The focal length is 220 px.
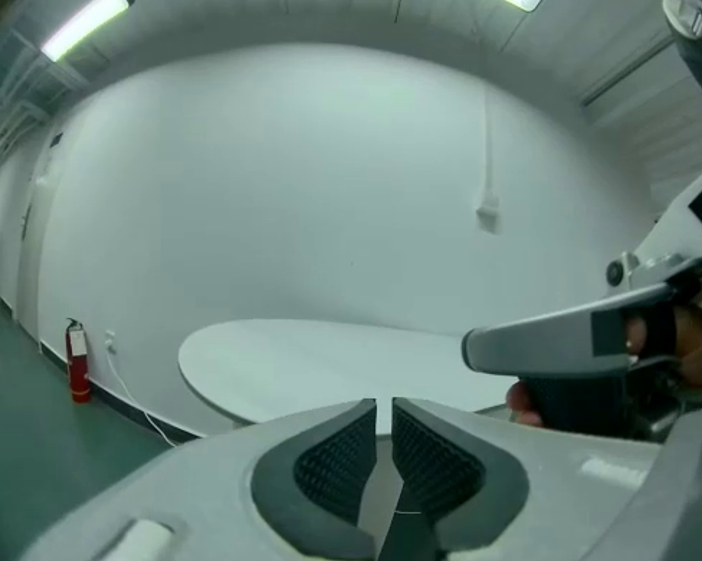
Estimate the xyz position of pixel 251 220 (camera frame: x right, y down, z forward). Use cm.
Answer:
(-39.6, -23.4, 83.3)

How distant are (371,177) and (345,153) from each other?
15.2 centimetres

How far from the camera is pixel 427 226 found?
2.610 ft

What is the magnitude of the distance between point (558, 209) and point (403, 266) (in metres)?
0.894

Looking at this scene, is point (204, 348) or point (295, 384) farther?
point (204, 348)

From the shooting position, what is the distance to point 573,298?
74.9cm

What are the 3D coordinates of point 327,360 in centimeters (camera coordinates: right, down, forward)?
(-4.2, 13.3, 35.4)

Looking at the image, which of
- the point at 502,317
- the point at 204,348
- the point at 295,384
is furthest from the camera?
the point at 502,317

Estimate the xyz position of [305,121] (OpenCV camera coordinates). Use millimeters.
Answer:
(-215, -682, 838)

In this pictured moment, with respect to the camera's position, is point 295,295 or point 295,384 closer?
point 295,384

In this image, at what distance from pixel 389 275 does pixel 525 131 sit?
42.44 inches

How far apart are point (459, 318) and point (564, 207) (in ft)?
2.795

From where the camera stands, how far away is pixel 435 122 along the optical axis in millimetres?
811

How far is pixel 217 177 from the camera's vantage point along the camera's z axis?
2.785 feet

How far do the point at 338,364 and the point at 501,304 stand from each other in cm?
77.9

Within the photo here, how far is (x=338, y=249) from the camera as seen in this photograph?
80.8 centimetres

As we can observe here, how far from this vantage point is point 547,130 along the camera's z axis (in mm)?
785

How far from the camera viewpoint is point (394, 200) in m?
0.805

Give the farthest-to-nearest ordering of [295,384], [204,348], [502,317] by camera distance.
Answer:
[502,317] > [204,348] > [295,384]

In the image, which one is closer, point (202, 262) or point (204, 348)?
point (204, 348)

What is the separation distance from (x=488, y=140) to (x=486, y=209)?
1.235 ft

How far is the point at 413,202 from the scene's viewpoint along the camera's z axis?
0.802 meters

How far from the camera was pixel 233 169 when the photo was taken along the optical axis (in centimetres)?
84.6
